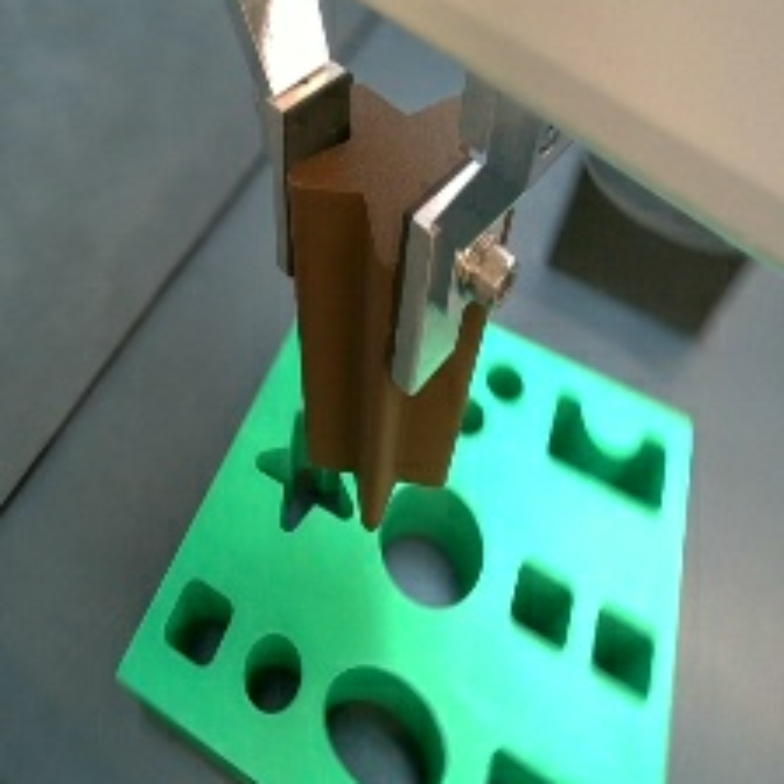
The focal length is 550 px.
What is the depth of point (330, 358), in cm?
16.0
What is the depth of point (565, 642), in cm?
25.8
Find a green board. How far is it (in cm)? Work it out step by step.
Pixel: (558, 523)
Edges: (170, 570), (676, 610)
Span in the image = √((676 − 170)² + (610 − 570)²) = 508 px
Real span ≈ 24.7 cm
Depth = focal length × real span ÷ span in the image = 550 × 24.7 ÷ 508 = 26.7 cm
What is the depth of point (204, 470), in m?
0.347
